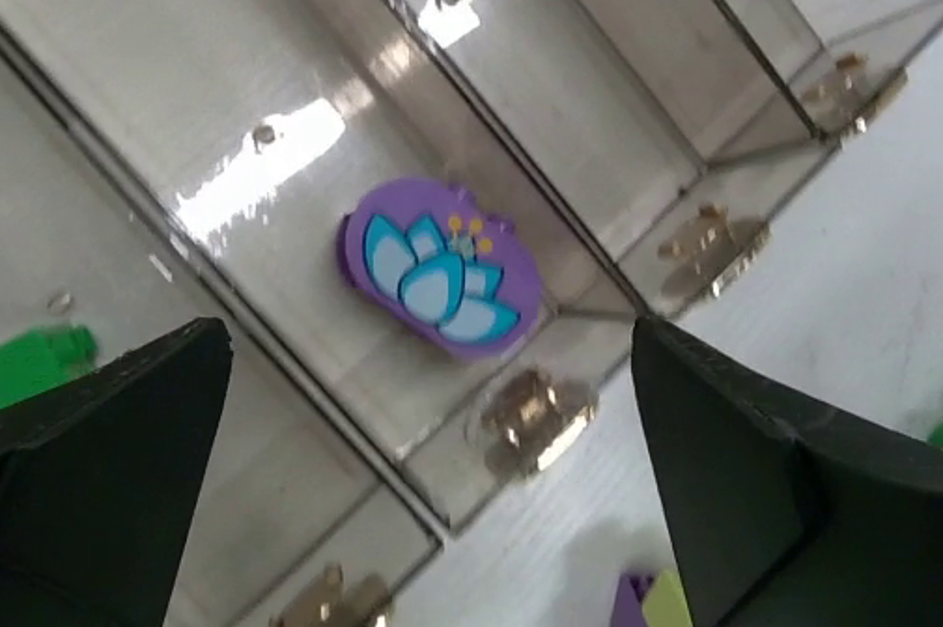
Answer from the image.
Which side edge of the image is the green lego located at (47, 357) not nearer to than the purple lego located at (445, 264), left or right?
right
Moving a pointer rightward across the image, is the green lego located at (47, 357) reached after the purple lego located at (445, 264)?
no
